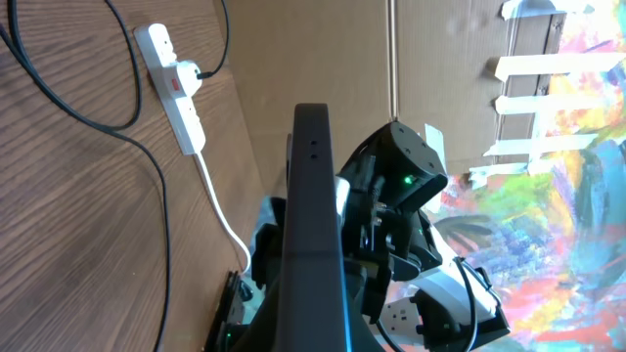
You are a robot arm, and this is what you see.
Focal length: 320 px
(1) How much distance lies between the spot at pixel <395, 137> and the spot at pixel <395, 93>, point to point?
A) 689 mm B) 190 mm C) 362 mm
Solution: A) 689 mm
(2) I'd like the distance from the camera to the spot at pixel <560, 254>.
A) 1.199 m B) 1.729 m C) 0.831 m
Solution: A) 1.199 m
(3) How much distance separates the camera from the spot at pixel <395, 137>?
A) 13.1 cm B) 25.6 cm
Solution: B) 25.6 cm
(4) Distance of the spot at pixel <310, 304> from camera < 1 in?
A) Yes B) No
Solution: B) No
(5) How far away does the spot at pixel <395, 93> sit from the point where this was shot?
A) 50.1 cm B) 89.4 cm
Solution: B) 89.4 cm
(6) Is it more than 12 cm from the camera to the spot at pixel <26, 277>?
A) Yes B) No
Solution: A) Yes
